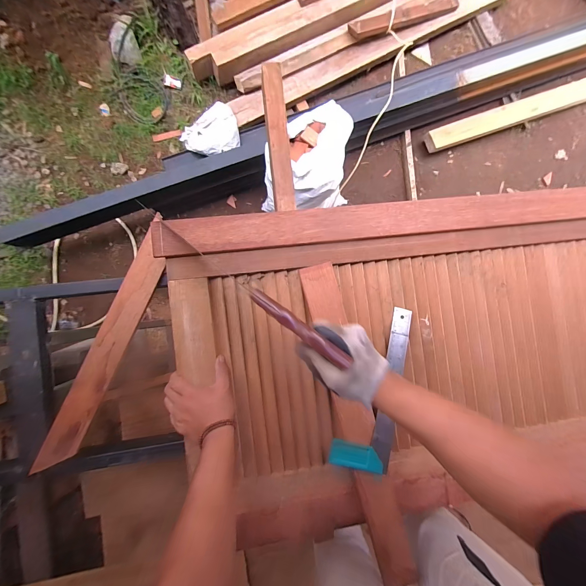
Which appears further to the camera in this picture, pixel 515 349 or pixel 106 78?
pixel 106 78

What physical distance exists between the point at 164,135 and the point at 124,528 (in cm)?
190.3

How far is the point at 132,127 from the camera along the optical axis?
1629 mm

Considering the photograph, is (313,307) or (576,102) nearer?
(313,307)

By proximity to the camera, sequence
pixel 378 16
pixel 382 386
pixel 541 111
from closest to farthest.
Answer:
1. pixel 382 386
2. pixel 378 16
3. pixel 541 111

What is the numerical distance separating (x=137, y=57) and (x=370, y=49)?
137.7cm

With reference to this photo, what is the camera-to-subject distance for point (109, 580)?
82.8 cm

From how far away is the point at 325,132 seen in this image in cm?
121.3

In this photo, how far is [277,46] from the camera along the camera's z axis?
149.9cm

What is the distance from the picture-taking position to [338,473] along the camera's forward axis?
50.6 cm

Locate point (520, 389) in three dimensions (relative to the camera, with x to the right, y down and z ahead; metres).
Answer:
(0.478, 0.203, 0.570)

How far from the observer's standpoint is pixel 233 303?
0.516 meters

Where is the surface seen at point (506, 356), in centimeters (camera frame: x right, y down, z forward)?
(45.0, 13.3, 57.2)

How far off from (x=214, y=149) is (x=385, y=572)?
1794 mm

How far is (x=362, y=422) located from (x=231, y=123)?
5.320ft

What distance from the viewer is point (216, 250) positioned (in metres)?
0.492

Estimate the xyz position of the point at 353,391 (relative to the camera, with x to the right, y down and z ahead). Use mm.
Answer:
(71, 116, 321)

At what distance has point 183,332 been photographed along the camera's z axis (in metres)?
0.490

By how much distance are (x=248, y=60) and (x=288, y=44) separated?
0.774 feet

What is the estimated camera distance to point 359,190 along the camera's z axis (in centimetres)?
183.4

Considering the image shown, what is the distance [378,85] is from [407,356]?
1971 mm

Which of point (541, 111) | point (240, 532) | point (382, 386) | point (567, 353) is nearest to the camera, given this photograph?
point (382, 386)

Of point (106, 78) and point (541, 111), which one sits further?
point (541, 111)
